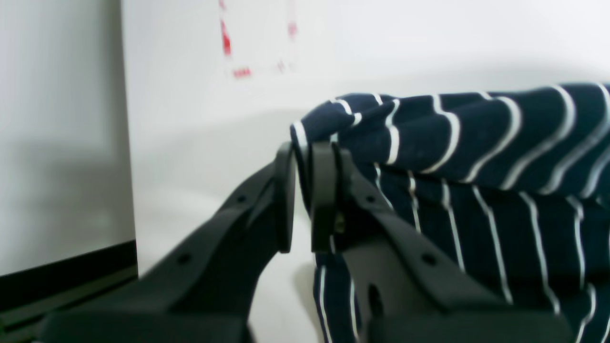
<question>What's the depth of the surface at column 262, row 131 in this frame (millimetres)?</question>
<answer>259 mm</answer>
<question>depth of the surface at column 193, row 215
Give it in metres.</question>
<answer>0.291 m</answer>
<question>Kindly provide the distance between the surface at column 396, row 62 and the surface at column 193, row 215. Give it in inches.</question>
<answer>10.1 in</answer>
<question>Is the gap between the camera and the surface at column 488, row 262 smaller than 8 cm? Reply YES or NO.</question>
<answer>NO</answer>
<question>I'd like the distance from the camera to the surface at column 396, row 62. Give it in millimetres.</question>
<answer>215 mm</answer>
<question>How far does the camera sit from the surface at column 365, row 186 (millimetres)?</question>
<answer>94 mm</answer>
